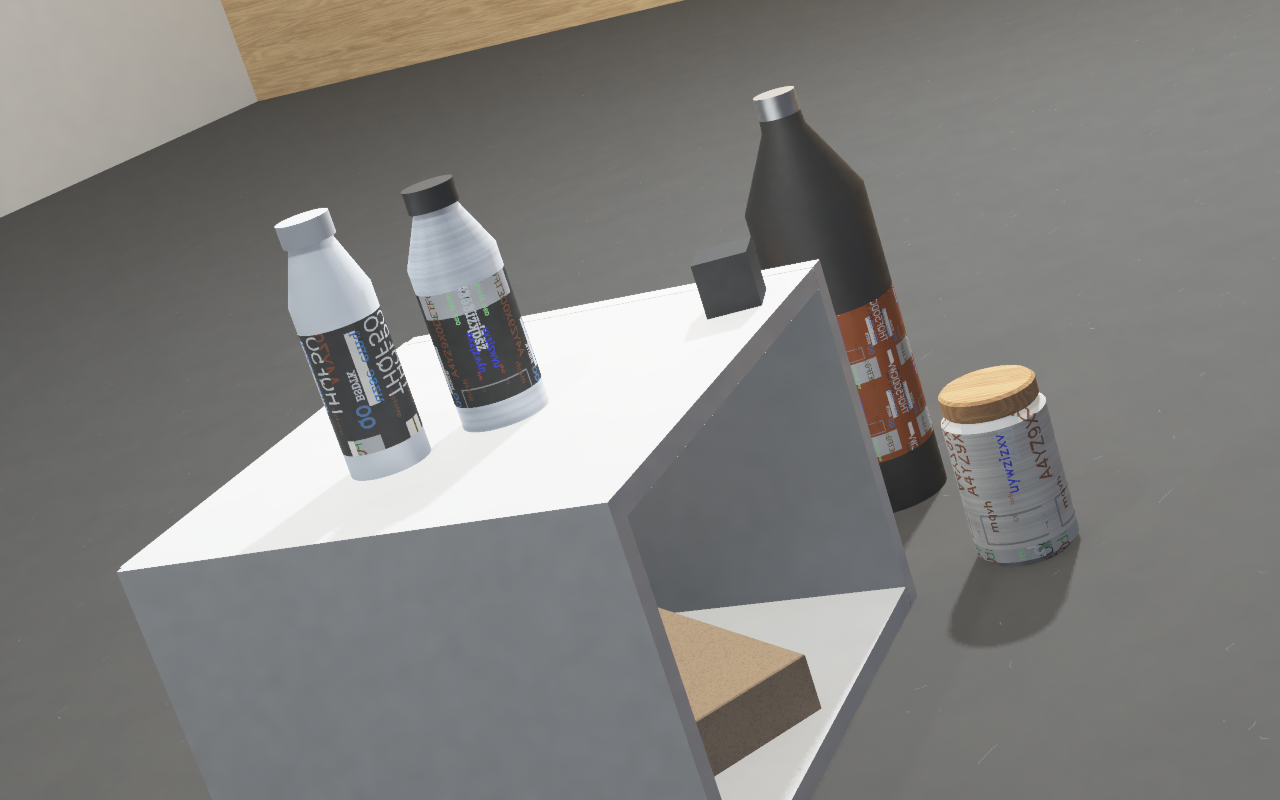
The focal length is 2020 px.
<question>Say the depth of the cube at (x=728, y=278). Report lengths in centimetres. A rough figure will do.</question>
<answer>119</answer>
<question>Does the bottle at (x=470, y=311) sit beyond the 270 centimeters mark from the camera? True or false?</question>
<answer>False.</answer>
<question>How far would I have to move to get from the spot at pixel (x=1028, y=434) to the spot at pixel (x=722, y=573) in a straight line in centimetres? A rough figure will do.</question>
<answer>22</answer>
<question>Work out how far the spot at pixel (x=305, y=271) is from the camera's viewpoint. Report lengths in centimetres. A rough figure will do.</question>
<answer>107</answer>
<question>What depth would a depth sensor at the camera report for the spot at pixel (x=1028, y=434) in centimetres? A rough figure will do.</question>
<answer>128</answer>
<question>the depth at the spot at pixel (x=874, y=440) in centimetres? A rough figure will do.</question>
<answer>144</answer>
<question>distance from camera to the spot at pixel (x=722, y=573) in centimetres? A rough figure will do.</question>
<answer>135</answer>
<question>Is the spot at pixel (x=961, y=796) or is the spot at pixel (x=656, y=486) the farther one from the camera?</question>
<answer>spot at pixel (x=656, y=486)</answer>
